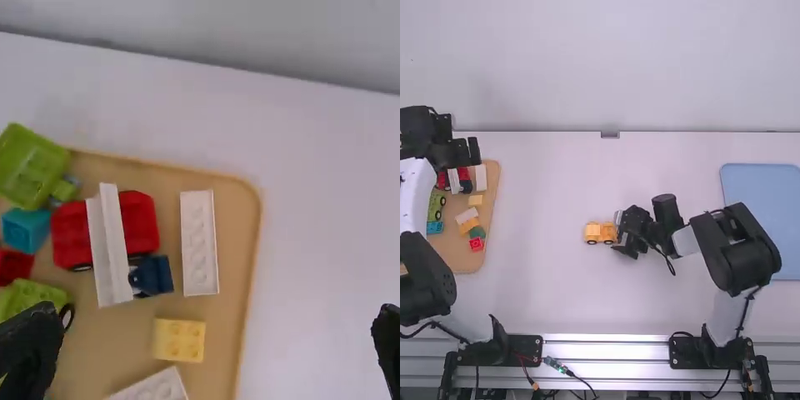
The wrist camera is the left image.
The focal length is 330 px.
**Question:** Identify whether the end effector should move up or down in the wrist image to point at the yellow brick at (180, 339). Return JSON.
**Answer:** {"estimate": "down"}

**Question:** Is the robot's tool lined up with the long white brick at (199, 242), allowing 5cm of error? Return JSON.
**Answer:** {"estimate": false}

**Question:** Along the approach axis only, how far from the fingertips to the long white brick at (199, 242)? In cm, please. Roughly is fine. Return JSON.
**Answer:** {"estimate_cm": 19}

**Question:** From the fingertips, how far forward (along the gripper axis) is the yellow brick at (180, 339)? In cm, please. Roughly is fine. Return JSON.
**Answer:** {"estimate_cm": 12}

